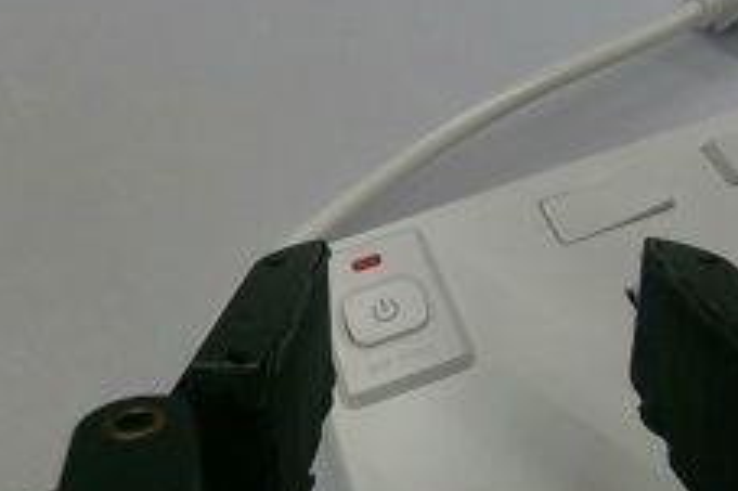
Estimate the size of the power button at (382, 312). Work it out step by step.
True size ≈ 1.8 cm
Opposite edges: (345, 326), (424, 297)
Apparent size = √((424 - 345)² + (326 - 297)²) = 84 px
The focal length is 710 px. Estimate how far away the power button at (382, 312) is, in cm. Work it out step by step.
Depth = focal length × true size / apparent size = 710 × 1.8 / 84 = 15.2 cm
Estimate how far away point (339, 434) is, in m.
0.141
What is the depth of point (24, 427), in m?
0.173
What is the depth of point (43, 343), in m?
0.187
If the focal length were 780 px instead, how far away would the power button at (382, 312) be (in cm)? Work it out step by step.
Depth = focal length × true size / apparent size = 780 × 1.8 / 84 = 16.7 cm
